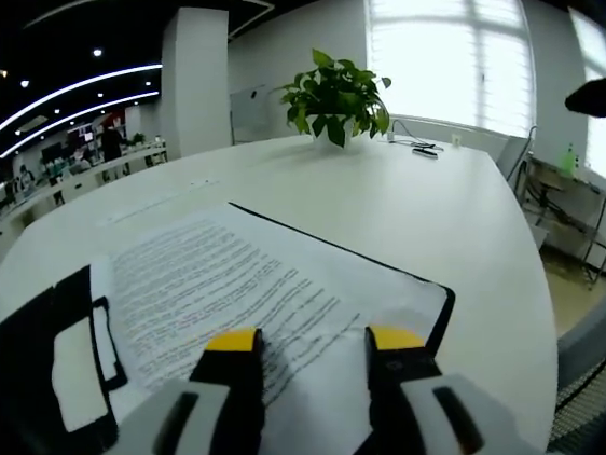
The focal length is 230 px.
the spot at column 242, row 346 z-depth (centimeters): 8
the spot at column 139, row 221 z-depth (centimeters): 30
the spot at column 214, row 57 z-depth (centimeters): 209
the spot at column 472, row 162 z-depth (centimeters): 71
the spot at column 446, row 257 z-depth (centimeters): 19
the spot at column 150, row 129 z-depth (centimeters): 518
